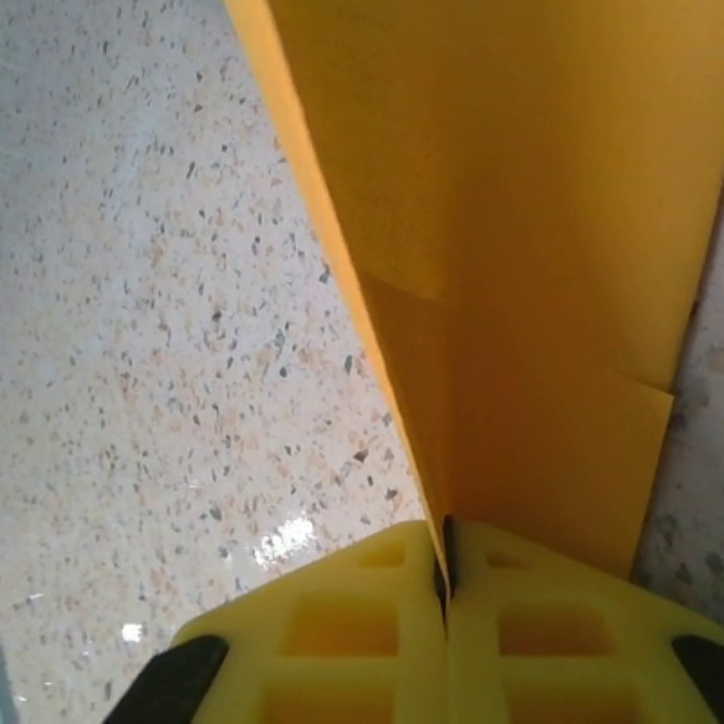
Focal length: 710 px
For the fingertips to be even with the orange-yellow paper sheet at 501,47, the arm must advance 1.9 centimeters.
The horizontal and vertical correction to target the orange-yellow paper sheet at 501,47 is 0.6 centimeters to the right and 6.2 centimeters up.
